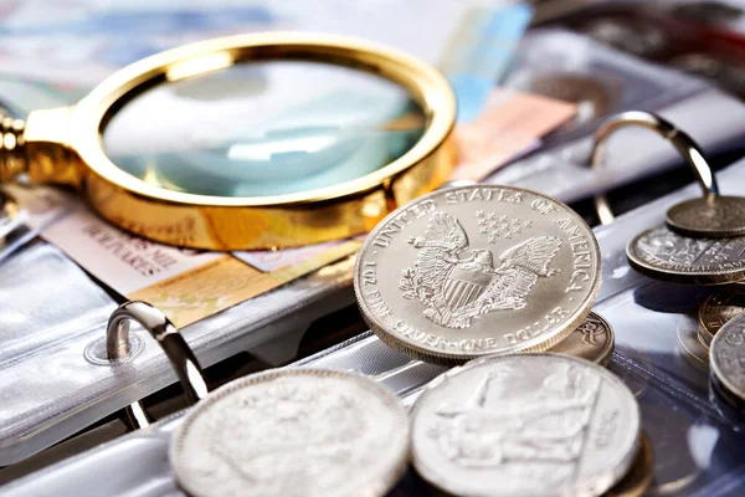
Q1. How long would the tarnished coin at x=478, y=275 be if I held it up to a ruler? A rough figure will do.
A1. 4 centimeters

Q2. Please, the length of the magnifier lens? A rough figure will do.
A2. 7 centimeters

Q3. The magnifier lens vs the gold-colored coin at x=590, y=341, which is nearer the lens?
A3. the gold-colored coin

